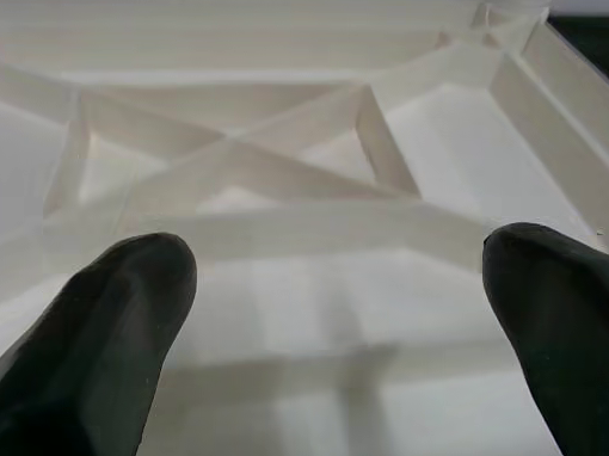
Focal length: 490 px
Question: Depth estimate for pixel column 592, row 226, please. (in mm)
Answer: 251 mm

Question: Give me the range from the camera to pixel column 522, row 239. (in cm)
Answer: 9.0 cm

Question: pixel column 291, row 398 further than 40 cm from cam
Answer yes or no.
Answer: No

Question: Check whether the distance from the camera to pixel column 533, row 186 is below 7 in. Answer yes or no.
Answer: No

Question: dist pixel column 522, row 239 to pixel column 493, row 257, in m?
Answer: 0.010 m

